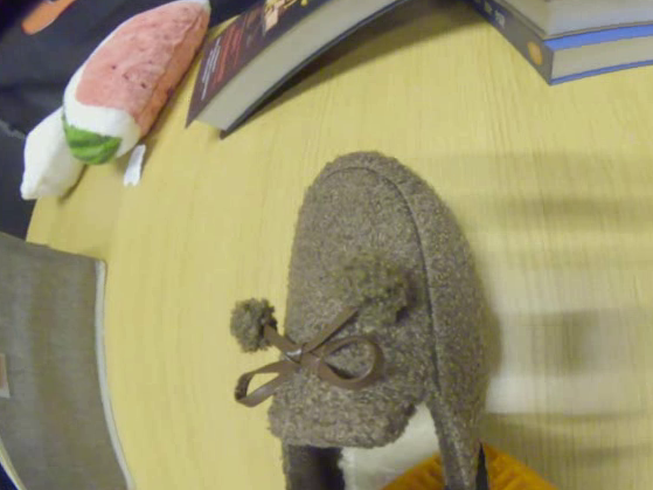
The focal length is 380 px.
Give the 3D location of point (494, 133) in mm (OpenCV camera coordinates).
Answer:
(100, -84, 213)

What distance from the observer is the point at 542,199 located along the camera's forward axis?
0.183 metres

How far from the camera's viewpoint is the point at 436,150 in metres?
0.226

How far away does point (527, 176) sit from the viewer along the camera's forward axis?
7.59 inches

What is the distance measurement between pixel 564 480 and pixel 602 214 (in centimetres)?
16.9

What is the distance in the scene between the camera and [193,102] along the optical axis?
31.5cm

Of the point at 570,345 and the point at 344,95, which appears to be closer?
the point at 570,345

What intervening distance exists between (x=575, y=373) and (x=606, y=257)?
0.241ft

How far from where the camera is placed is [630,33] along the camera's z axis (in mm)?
158

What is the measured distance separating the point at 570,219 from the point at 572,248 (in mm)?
20

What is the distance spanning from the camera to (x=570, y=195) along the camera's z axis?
0.177m

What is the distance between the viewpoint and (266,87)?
0.292 m

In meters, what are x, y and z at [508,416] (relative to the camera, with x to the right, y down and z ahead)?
(0.083, 0.097, 0.150)

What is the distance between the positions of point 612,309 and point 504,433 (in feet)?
0.306

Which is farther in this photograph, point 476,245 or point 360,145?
point 360,145

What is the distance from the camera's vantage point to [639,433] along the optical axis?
0.113 m

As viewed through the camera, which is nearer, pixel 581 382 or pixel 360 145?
pixel 581 382

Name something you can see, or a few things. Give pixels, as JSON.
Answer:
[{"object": "watermelon-slice plush toy", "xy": [118, 87]}, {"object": "grey fabric box", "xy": [40, 361]}, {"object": "dark book", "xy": [324, 11]}, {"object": "shoe", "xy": [376, 315]}]
